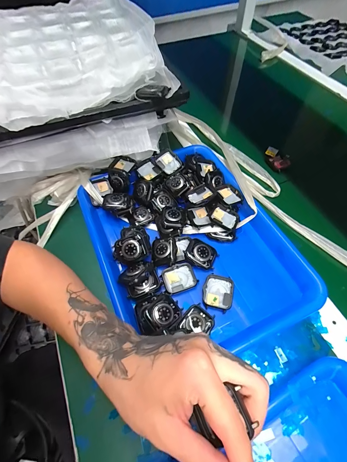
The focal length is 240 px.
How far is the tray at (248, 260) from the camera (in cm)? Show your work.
Endpoints: (183, 147), (258, 340)
Physical span ≈ 31.1 cm
Span in the image = √((258 − 183)² + (340 − 147)²) = 207 px
Distance from the camera = focal length × physical span / span in the image = 240 × 31.1 / 207 = 36.1 cm
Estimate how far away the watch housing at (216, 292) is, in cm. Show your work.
Endpoints: (218, 275), (218, 309)
Physical span ≈ 4.5 cm
Span in the image = 309 − 275 = 34 px
Distance from the camera = focal length × physical span / span in the image = 240 × 4.5 / 34 = 31.8 cm
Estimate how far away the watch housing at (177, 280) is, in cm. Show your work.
Endpoints: (164, 283), (194, 273)
Physical span ≈ 4.4 cm
Span in the image = √((194 − 164)² + (283 − 273)²) = 32 px
Distance from the camera = focal length × physical span / span in the image = 240 × 4.4 / 32 = 33.0 cm
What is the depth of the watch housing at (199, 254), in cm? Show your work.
Endpoints: (186, 247), (214, 261)
Physical span ≈ 4.4 cm
Span in the image = √((214 − 186)² + (261 − 247)²) = 31 px
Distance from the camera = focal length × physical span / span in the image = 240 × 4.4 / 31 = 34.1 cm
